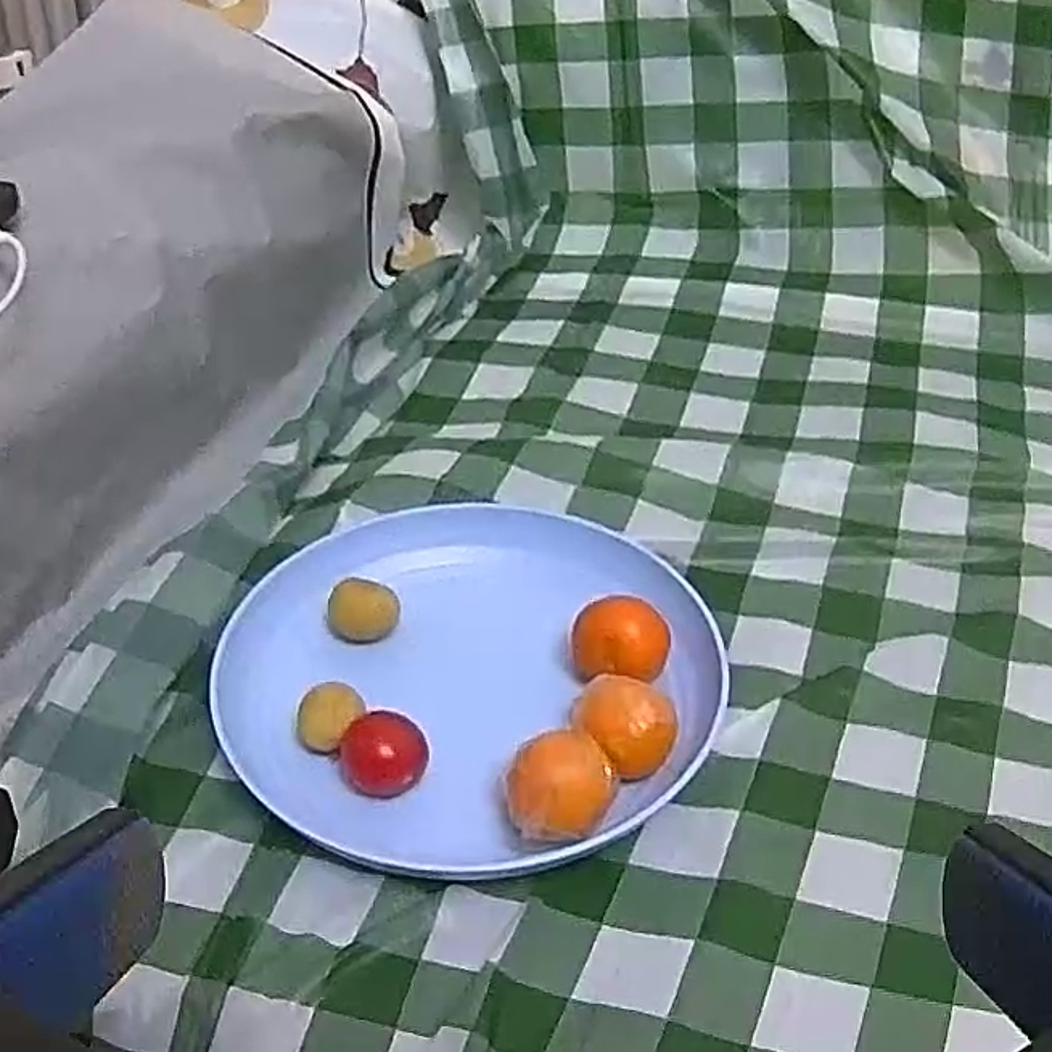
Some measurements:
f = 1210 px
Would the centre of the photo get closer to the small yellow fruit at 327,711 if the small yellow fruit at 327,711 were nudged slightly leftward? No
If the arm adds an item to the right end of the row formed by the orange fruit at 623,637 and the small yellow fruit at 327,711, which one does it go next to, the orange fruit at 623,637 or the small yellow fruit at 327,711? The orange fruit
